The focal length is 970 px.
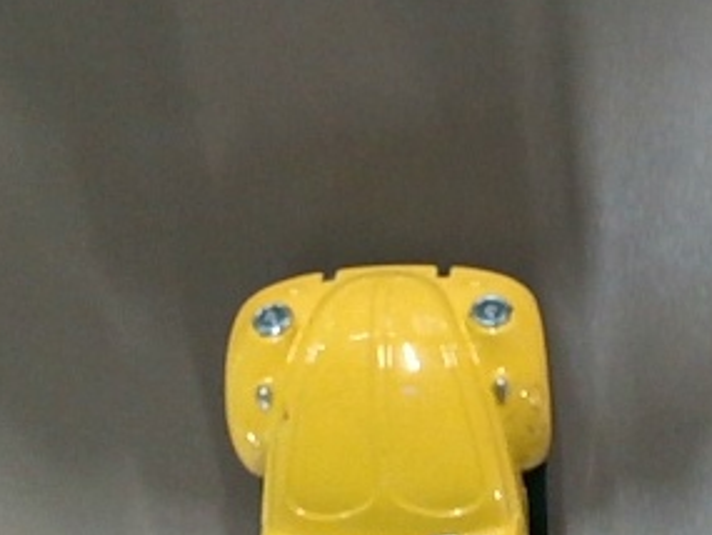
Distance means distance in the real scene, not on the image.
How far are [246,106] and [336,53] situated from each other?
1.6cm

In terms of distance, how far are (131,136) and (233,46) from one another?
22 millimetres

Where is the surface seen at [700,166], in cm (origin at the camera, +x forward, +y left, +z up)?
(14.0, -5.2, 1.5)

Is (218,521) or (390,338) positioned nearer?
(390,338)

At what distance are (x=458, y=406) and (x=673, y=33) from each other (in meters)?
0.06

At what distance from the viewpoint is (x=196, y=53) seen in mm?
148

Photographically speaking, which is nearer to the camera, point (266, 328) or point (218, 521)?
point (266, 328)

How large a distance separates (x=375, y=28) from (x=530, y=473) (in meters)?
0.07

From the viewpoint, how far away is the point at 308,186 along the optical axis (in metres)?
0.15

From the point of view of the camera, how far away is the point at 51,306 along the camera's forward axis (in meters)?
0.16

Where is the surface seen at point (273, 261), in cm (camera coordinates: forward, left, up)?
(15.5, 1.3, 0.1)

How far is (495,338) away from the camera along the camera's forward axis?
0.13 m

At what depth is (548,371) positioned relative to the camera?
5.50 inches

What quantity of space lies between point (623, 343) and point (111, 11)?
93mm

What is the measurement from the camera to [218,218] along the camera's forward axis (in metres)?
0.15

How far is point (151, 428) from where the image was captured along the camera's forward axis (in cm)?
16.6

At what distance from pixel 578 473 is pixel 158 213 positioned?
7.9cm

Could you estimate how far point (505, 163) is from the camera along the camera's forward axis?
0.14 m

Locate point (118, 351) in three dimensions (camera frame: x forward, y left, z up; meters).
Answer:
(0.163, 0.038, -0.014)

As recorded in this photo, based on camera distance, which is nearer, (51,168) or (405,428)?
(405,428)

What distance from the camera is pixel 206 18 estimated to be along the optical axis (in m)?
0.15
